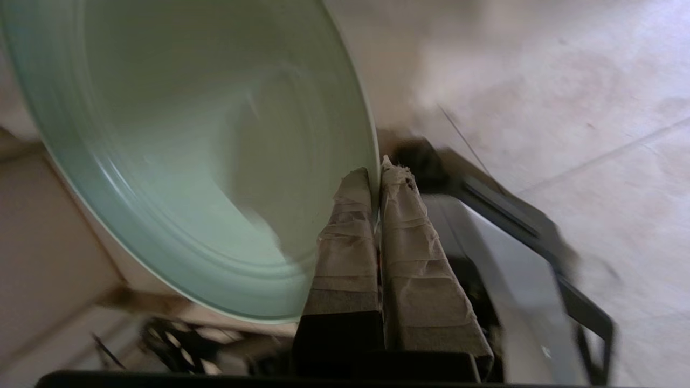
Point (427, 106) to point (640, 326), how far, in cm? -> I'd say 58.6cm.
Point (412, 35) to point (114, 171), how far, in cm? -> I'd say 53.5cm.
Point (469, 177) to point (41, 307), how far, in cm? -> I'd say 160.2cm.
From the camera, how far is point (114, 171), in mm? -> Looks like 185mm.
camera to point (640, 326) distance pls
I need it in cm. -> Looks like 66.5cm.
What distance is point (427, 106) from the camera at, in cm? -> The depth is 63.6cm.
